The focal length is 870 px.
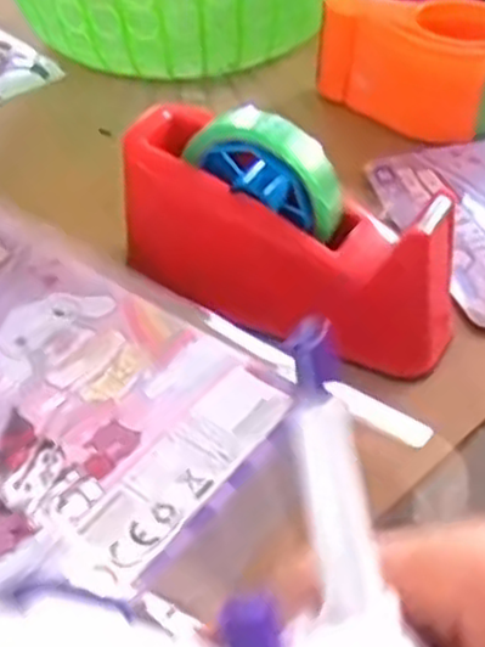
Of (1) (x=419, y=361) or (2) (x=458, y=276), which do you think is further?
(2) (x=458, y=276)

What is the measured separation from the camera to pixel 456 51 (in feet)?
1.998

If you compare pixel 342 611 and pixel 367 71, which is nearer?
pixel 342 611

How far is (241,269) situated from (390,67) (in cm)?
24.9

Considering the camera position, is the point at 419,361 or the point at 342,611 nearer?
the point at 342,611

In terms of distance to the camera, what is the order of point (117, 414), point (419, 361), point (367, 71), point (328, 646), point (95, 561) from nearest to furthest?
point (328, 646), point (95, 561), point (117, 414), point (419, 361), point (367, 71)

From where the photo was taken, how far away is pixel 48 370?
438 mm

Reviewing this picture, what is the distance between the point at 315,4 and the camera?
687 mm

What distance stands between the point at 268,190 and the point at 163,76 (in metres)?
0.255

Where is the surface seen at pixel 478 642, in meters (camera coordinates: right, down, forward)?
(0.052, 0.071, 0.192)

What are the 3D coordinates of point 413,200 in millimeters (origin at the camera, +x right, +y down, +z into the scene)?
(118, -85, 598)

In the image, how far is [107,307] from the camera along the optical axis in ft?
1.555

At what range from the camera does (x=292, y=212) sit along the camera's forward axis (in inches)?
19.41

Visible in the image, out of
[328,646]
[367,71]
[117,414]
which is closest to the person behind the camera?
[328,646]

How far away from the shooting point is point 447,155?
0.628 metres

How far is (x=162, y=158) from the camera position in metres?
0.491

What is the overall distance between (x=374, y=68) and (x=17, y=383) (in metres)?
0.372

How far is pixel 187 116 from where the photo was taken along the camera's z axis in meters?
0.516

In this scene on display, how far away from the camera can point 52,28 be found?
709 millimetres

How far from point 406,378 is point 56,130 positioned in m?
0.358

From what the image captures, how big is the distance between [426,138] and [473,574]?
1.654 ft

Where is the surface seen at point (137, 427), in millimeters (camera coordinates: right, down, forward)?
(-49, 49, 413)

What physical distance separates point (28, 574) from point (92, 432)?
0.078 meters
